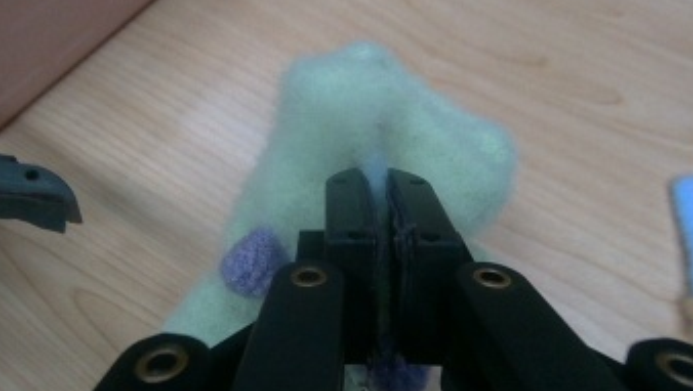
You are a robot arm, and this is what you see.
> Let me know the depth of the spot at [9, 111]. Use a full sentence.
From the look of it, the spot at [9, 111] is 197 millimeters from the camera.
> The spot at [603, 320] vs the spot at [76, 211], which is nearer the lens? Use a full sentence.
Between the spot at [603, 320] and the spot at [76, 211], the one more in the foreground is the spot at [76, 211].
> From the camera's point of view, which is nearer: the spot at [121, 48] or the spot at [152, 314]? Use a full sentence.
From the camera's viewpoint, the closer of the spot at [121, 48] and the spot at [152, 314] is the spot at [152, 314].
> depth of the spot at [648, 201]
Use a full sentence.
The range from the camera to the spot at [648, 201] is 211 millimeters.
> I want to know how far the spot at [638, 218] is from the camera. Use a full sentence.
Relative to the camera, the spot at [638, 218] sits at a depth of 206 millimeters.
